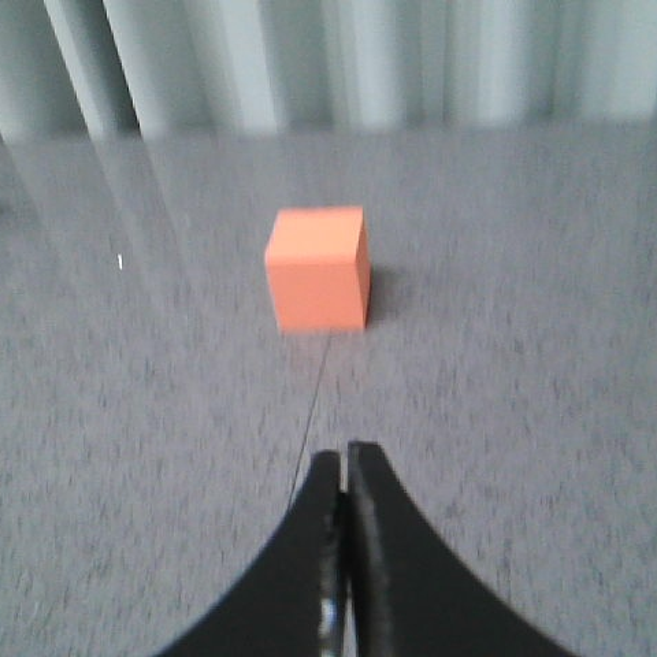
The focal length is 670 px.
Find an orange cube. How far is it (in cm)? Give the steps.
Pixel: (318, 266)
Edges: (316, 209), (320, 329)
Size in pixels = √((320 - 316)² + (329 - 209)²) = 120 px
Physical size ≈ 8.4 cm
Distance = focal length × physical size / size in pixels = 670 × 8.4 / 120 = 46.9 cm
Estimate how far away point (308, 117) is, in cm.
74.5
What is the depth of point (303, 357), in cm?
44.1
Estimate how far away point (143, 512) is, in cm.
35.9
